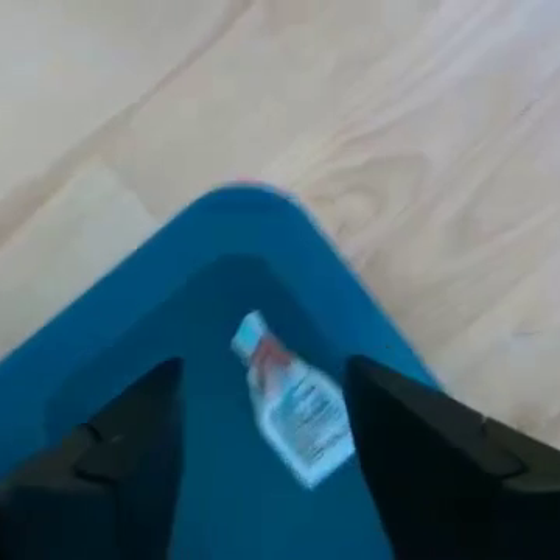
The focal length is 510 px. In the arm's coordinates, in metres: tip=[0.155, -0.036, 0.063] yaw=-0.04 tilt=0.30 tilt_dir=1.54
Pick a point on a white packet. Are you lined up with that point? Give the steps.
White packet: at (310, 448)
Spot straight below the gripper: (247, 332)
Gap right in the image ≈ 0.021 m
Gap up in the image ≈ -0.038 m
Image right, in the arm's axes = (cos(yaw), sin(yaw)) = (cos(-0.04), sin(-0.04)) = (0.999, -0.040)
Image up, in the arm's axes = (-sin(yaw), cos(yaw)) = (0.040, 0.999)
Move = gap right × image right + gap up × image up = 0.021 × (0.999, -0.040) + (-0.038) × (0.040, 0.999) = (0.019, -0.039) m
New position = tip + move = (0.155, -0.036) + (0.019, -0.039) = (0.174, -0.075) m
Length of the move = √(0.019² + (-0.039)²) = 0.043 m
Lined up (within 0.02 m)? 0.043 ≥ 0.02, so no
